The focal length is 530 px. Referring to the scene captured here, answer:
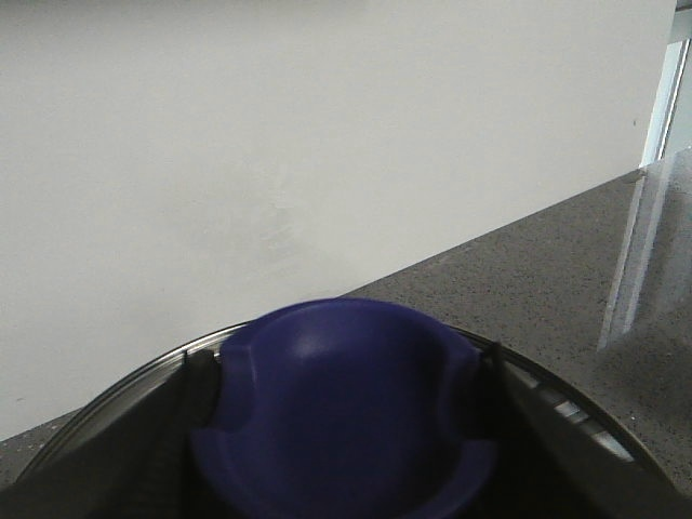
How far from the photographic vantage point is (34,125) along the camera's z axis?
0.29 metres

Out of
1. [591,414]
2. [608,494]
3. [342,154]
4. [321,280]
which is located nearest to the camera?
[608,494]

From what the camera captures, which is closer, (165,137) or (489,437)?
(489,437)

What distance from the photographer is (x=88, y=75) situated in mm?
297

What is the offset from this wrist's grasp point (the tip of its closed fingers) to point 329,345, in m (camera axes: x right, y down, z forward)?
(-0.004, -0.007, 0.012)

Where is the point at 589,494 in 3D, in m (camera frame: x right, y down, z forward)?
(0.030, 0.032, 0.067)

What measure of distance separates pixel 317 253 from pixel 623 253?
297mm

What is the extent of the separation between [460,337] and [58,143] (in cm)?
27.1

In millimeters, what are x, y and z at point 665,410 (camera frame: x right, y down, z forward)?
(207, 112, 349)

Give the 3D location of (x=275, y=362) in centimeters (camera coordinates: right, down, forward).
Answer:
(-1.6, 2.9, 12.3)

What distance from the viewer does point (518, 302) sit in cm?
45.4

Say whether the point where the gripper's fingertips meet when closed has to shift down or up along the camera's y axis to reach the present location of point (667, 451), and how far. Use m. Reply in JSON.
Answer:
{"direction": "down", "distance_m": 0.095}

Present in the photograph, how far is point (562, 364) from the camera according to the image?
0.39 metres

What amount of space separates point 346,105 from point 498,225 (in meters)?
0.25

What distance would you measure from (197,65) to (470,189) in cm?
29.2

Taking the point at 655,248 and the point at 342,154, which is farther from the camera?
the point at 655,248

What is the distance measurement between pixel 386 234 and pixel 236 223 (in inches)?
5.76

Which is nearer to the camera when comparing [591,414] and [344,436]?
[344,436]

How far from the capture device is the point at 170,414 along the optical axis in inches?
3.30

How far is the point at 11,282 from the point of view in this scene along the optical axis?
31.6 cm

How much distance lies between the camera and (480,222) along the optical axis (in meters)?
0.55

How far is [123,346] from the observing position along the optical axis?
0.37m

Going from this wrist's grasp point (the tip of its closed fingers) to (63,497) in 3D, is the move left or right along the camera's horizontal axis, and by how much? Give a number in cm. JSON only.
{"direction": "left", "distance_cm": 3.2}

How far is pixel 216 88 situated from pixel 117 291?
0.15 metres

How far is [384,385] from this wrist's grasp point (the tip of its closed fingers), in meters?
0.01

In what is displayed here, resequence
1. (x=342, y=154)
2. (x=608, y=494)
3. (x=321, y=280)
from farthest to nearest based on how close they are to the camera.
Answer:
(x=321, y=280) > (x=342, y=154) > (x=608, y=494)

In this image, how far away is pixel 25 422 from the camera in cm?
35.3
